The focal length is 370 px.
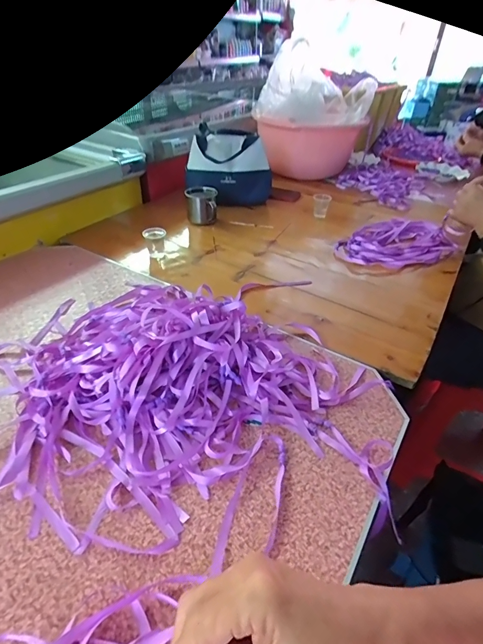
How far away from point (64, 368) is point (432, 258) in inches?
31.68

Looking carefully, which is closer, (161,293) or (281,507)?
(281,507)

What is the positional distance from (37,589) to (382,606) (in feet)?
0.999

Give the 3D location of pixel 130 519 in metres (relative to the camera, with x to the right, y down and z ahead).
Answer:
(-0.117, 0.209, 0.393)

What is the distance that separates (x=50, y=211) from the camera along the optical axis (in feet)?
2.841

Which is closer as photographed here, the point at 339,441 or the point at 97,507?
the point at 97,507

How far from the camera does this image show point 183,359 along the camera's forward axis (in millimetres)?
503

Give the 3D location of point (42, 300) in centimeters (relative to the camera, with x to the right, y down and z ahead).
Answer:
(-37.1, -4.0, 69.2)

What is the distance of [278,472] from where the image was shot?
0.436 metres

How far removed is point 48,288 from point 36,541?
0.482 meters

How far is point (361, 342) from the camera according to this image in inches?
25.16

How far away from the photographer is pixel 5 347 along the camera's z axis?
57.9 centimetres

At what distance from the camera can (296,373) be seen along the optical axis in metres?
0.543

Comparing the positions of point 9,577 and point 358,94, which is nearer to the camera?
point 9,577

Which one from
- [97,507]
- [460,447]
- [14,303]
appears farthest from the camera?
[460,447]

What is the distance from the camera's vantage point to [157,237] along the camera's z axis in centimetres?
81.1

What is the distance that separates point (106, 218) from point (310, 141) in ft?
2.403

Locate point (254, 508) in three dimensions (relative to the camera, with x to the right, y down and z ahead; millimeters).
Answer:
(14, 204, 407)

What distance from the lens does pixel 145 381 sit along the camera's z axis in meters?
0.470

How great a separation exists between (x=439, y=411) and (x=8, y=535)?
1.018 metres

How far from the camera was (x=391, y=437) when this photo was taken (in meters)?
0.478

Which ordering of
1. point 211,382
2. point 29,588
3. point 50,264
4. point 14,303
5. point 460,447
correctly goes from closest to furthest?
point 29,588, point 211,382, point 14,303, point 50,264, point 460,447

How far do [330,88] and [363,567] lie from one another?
1600 millimetres
